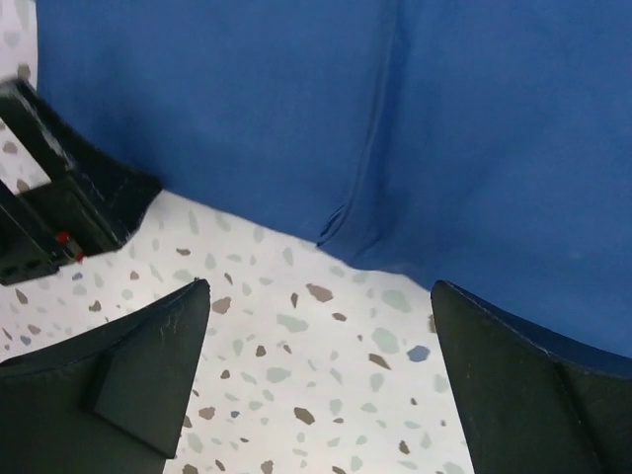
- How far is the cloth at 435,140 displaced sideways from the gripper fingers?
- 0.06 m right.
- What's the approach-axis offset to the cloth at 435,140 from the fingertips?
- Approx. 0.10 m.
